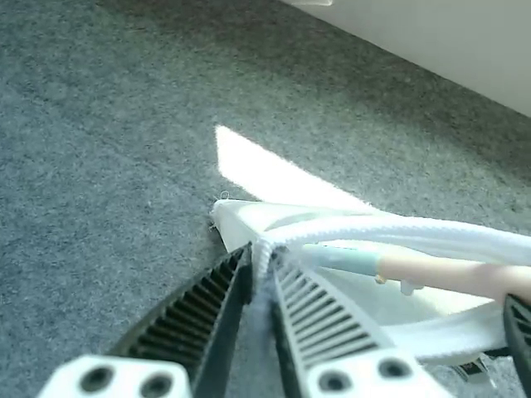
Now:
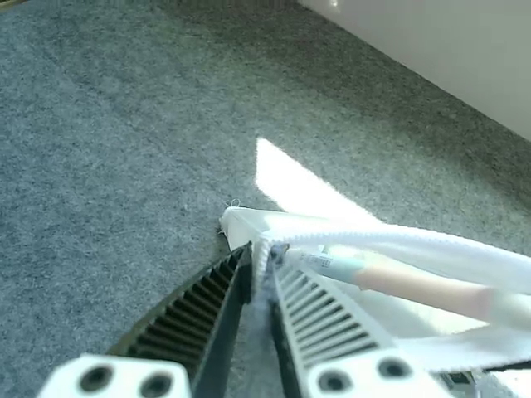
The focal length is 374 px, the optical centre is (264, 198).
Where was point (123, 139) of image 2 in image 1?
[76, 144]
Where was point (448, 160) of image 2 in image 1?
[406, 124]
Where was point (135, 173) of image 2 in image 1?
[93, 177]
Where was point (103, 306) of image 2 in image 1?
[76, 313]
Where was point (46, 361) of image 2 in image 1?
[24, 376]
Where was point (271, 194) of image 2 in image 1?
[236, 180]
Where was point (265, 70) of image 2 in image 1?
[216, 56]
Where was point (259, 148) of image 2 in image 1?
[218, 135]
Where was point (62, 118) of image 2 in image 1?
[10, 130]
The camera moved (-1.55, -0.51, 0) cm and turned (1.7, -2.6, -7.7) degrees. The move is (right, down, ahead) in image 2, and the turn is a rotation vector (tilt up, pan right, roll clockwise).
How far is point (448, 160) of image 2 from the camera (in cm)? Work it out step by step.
Match in image 1: (406, 124)
Lens distortion: small
With the camera's turn undone = (406, 124) rotated by (-1.7, 2.6, 7.7) degrees = (433, 155)
Disparity in x = 433 − 448 = -15 px
Pixels from centre = 433 − 264 = 169 px
Depth = (focal length × move right − pixels from centre × move ahead) ÷ disparity = (374 × (-1.55) − 169 × 0) ÷ (-15) = (-579.7 − 0) ÷ (-15) = -579.7 ÷ (-15) = 38.6 cm
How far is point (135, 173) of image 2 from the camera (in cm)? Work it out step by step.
Match in image 1: (93, 177)
Lens distortion: small
With the camera's turn undone = (93, 177) rotated by (-1.7, 2.6, 7.7) degrees = (117, 167)
Disparity in x = 117 − 135 = -18 px
Pixels from centre = 117 − 264 = -147 px
Depth = (focal length × move right − pixels from centre × move ahead) ÷ disparity = (374 × (-1.55) − (-147) × 0) ÷ (-18) = (-579.7 − 0) ÷ (-18) = -579.7 ÷ (-18) = 32.2 cm
